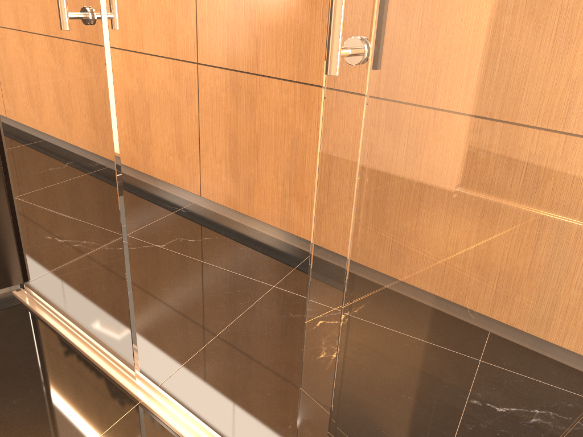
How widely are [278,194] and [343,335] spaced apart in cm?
180

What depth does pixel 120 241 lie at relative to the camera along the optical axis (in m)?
1.62

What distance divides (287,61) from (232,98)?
0.46 metres

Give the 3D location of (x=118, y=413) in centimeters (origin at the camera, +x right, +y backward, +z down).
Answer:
(-59, -172, 66)

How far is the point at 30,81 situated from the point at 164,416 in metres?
1.21

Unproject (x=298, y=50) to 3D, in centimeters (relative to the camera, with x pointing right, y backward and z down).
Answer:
(3, -244, -81)

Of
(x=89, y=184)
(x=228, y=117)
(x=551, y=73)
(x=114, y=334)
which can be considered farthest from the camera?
(x=228, y=117)

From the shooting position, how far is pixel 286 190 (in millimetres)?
2760

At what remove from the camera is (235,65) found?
2736mm

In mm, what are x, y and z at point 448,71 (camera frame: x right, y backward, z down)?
(236, -757, -220)

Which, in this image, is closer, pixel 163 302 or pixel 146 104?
pixel 163 302

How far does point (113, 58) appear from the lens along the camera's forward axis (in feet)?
11.3

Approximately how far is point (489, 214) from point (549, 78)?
0.70 feet

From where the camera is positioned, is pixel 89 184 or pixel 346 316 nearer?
pixel 346 316

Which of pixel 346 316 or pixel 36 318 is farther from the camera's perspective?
pixel 36 318

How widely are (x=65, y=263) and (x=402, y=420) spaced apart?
1.45 metres

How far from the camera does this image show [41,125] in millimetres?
1745

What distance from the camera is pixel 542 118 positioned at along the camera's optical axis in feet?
2.27

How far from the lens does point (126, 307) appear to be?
5.65 feet

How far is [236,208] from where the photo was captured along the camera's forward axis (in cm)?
307

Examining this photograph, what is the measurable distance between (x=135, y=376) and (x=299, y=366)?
0.62m

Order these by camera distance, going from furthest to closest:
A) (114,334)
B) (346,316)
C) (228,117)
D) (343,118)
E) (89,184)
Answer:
1. (228,117)
2. (114,334)
3. (89,184)
4. (346,316)
5. (343,118)

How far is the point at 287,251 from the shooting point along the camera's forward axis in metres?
2.85
